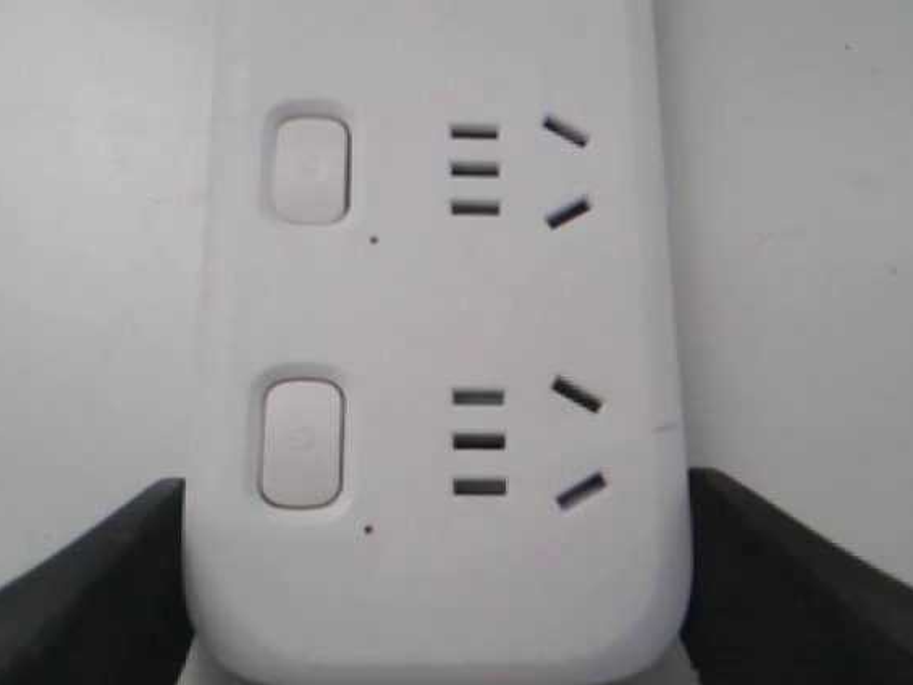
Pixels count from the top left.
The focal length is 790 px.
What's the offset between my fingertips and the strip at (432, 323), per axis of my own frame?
1mm to the left, 37mm up, 3mm forward

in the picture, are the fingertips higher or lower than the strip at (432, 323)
lower

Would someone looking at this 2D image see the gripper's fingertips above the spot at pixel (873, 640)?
yes

